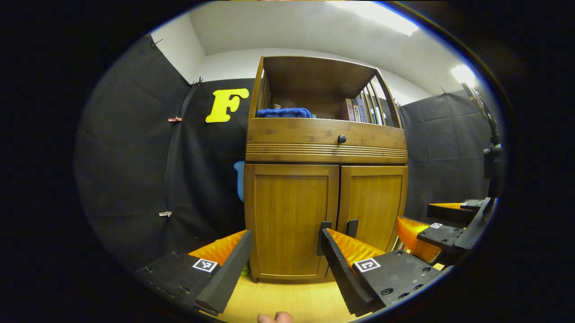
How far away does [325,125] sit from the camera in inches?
16.65

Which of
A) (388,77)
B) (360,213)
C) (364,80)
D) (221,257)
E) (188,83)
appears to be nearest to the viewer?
(221,257)

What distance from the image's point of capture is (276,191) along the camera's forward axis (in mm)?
406

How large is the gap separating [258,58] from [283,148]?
1.26 m

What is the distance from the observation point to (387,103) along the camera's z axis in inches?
17.96

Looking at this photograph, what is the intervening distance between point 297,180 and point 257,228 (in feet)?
0.69

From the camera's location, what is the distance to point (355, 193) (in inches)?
15.67

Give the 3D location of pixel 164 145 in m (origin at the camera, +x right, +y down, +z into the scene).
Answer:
(-0.785, -0.134, 0.664)

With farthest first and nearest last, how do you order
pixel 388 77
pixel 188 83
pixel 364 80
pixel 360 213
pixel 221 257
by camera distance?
pixel 388 77, pixel 188 83, pixel 364 80, pixel 360 213, pixel 221 257

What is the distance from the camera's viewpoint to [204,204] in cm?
79.5

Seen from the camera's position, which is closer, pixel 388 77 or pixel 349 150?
pixel 349 150

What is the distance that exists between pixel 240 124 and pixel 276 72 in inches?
17.12

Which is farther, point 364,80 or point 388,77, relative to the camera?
point 388,77

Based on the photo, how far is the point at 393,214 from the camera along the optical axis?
385 millimetres

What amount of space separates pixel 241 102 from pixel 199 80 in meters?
0.55

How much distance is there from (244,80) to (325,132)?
36.94 inches

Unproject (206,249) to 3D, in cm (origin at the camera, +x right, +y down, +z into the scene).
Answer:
(-6.8, 8.3, 8.7)

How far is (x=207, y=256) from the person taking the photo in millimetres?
78

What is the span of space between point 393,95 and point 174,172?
81.12 inches

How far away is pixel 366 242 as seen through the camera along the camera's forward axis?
1.251 feet

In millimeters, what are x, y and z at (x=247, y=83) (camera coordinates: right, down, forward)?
(-303, -712, 922)

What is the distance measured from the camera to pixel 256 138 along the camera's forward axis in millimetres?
421

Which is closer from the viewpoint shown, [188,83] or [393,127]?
[393,127]
